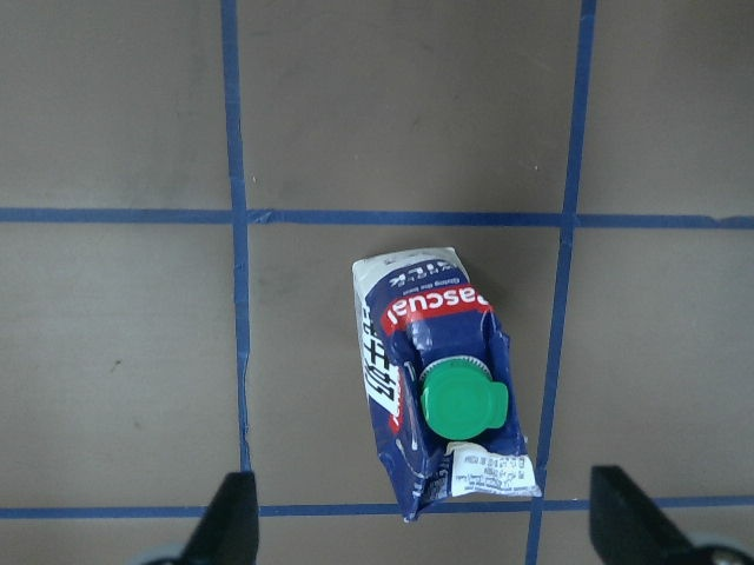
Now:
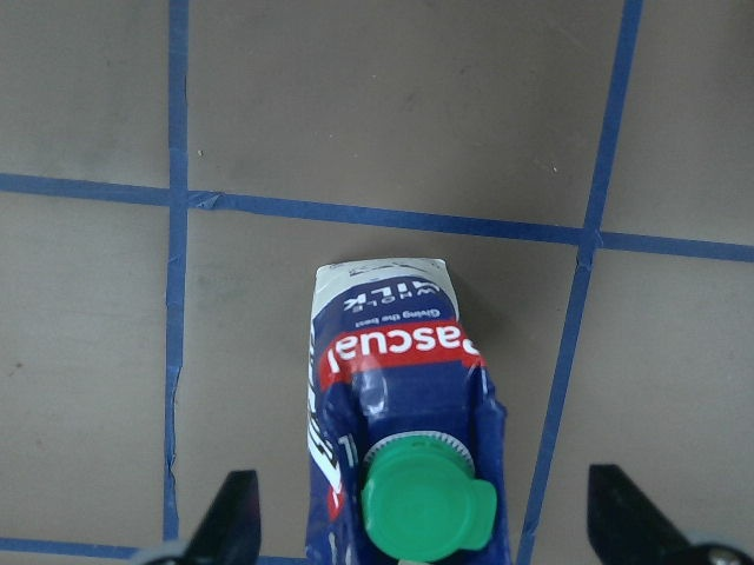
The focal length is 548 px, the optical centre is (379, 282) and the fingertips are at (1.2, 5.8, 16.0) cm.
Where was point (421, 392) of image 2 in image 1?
[453, 331]
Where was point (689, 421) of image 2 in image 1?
[664, 364]
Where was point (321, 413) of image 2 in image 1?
[389, 349]
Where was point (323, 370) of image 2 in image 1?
[386, 323]
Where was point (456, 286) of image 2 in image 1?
[466, 267]
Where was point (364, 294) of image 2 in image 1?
[403, 274]
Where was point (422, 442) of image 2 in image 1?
[457, 362]
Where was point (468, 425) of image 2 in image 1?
[485, 350]
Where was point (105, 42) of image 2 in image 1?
[175, 99]
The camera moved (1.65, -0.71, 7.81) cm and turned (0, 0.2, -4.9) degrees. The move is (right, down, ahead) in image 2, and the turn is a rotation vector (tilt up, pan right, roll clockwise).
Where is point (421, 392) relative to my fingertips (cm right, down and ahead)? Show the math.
Same point in image 1: (453, 331)
Lens distortion: small
Corrected for the turn = (453, 331) rotated by (0, -0.2, 4.9) degrees = (447, 337)
Disparity in y = 337 - 392 = -55 px
Pixels from centre = 337 - 282 = 55 px
Depth = (focal length * move down - pixels from centre * move ahead) / disparity = (548 * (-0.71) - 55 * 7.81) / (-55) = (-389.08 - 429.55) / (-55) = -818.63 / (-55) = 14.9 cm
Right of the camera = (x - centre x) * depth / focal length = (421 - 379) * 14.9 / 548 = 1.1 cm
Down from the camera = (y - centre y) * depth / focal length = (392 - 282) * 14.9 / 548 = 3.0 cm
Offset = (right, down, depth) - fingertips = (1.1, 3.0, 14.9) - (1.2, 5.8, 16.0) = (-0.1, -2.8, -1.1) cm
If I closed now, would that point be between the fingertips? no
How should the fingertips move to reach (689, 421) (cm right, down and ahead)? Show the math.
Same point in image 1: (664, 364)
Lens distortion: small
Corrected for the turn = (664, 364) rotated by (0, -0.2, 4.9) degrees = (654, 388)
Disparity in x = 654 - 689 = -35 px
Pixels from centre = 654 - 379 = 275 px
Depth = (focal length * move right - pixels from centre * move ahead) / disparity = (548 * 1.65 - 275 * 7.81) / (-35) = (904.2 - 2147.75) / (-35) = -1243.55 / (-35) = 35.5 cm
Right of the camera = (x - centre x) * depth / focal length = (689 - 379) * 35.5 / 548 = 20.1 cm
Down from the camera = (y - centre y) * depth / focal length = (421 - 282) * 35.5 / 548 = 9.0 cm
Offset = (right, down, depth) - fingertips = (20.1, 9.0, 35.5) - (1.2, 5.8, 16.0) = (18.9, 3.2, 19.5) cm
If I closed now, would that point be between the fingertips? no
